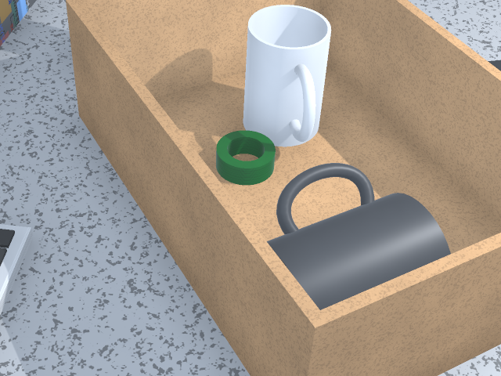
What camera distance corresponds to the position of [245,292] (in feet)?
1.73

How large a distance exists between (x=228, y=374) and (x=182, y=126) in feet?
0.88

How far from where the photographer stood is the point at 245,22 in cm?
78.7

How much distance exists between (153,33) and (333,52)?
0.617 feet

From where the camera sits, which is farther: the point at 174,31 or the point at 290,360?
the point at 174,31

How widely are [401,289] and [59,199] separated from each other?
0.33 meters

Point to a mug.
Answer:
(286, 73)

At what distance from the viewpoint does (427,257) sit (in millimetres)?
551

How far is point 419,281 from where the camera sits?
477 mm

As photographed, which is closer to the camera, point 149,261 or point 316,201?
point 149,261

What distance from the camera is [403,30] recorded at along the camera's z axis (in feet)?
2.35

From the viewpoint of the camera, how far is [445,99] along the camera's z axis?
693 millimetres

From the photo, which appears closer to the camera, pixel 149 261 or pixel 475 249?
pixel 475 249

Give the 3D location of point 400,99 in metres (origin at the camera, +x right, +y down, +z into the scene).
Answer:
(0.134, -0.080, 0.750)

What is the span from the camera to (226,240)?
527mm

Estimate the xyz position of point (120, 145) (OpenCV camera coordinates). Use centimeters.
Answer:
(-10.5, -3.4, 67.5)

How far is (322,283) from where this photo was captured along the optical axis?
0.52 m

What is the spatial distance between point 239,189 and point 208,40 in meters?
0.16
